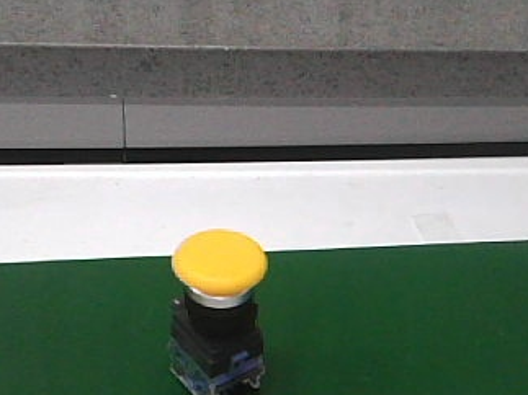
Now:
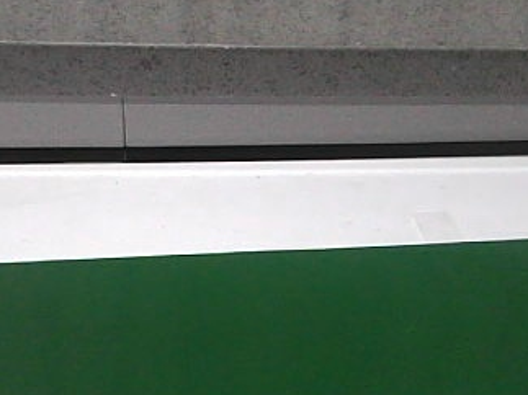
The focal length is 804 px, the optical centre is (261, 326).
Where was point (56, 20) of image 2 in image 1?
[56, 21]
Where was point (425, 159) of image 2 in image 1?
[425, 160]
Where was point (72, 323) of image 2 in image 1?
[73, 324]
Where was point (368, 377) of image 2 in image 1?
[368, 378]
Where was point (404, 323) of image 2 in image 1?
[403, 324]
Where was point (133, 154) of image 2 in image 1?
[132, 155]
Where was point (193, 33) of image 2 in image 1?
[193, 34]
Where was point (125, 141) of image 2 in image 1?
[124, 142]
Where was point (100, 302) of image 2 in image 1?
[100, 303]
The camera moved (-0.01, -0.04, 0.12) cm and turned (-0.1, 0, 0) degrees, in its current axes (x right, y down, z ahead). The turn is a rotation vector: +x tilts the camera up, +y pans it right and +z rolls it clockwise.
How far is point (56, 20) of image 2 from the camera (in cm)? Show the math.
In image 1: (56, 21)
Lens distortion: small
With the camera's turn undone = (56, 21) rotated by (0.1, 0, 0) degrees = (56, 19)
Disparity in y = 19 - 20 = -1 px, too small to triangulate
Depth ~ 56.9 cm
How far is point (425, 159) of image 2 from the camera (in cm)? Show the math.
In image 1: (425, 160)
Lens distortion: small
With the camera's turn undone = (425, 160) rotated by (0.1, 0, 0) degrees = (425, 159)
Disparity in x = 425 - 425 = 0 px, too small to triangulate
Depth ~ 66.4 cm
